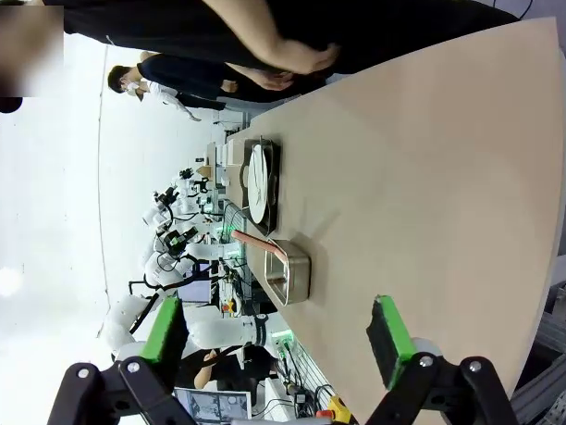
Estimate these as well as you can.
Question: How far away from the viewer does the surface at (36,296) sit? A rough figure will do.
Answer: 4.2 m

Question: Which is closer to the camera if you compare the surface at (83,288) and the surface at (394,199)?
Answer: the surface at (394,199)

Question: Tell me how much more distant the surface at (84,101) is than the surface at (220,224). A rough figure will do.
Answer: 1.0 m

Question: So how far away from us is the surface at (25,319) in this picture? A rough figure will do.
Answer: 4.1 m

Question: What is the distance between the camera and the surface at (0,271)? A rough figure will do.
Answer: 3.9 m

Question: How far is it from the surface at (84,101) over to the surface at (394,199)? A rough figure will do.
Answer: 5.1 m

